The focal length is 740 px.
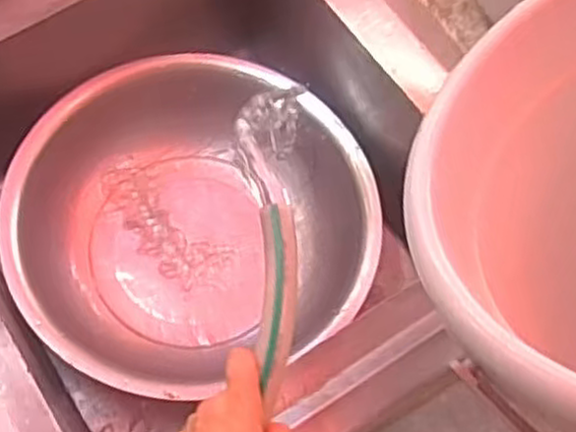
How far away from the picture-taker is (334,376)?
607mm

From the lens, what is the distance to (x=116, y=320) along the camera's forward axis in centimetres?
81.1

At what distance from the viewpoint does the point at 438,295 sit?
393mm

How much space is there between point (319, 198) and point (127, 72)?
26.1 cm

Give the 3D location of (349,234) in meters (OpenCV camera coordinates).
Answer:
(0.065, 0.022, 0.820)

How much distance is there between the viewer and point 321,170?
84.8 cm

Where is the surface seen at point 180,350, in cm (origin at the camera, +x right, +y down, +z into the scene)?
(-11.9, 14.9, 80.0)

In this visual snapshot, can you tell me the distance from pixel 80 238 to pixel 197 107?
0.21m

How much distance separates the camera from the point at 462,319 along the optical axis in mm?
378

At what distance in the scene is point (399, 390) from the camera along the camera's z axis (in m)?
0.59

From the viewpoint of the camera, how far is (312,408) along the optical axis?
1.883ft

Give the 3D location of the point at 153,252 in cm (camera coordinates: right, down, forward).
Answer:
(-16.1, 4.4, 85.9)

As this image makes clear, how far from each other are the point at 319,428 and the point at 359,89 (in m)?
0.39

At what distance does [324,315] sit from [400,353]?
0.17 meters

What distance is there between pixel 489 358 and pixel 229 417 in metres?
0.17

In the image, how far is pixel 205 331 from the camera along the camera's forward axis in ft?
2.71

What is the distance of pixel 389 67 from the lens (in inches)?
28.56

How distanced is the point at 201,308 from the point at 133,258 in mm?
102
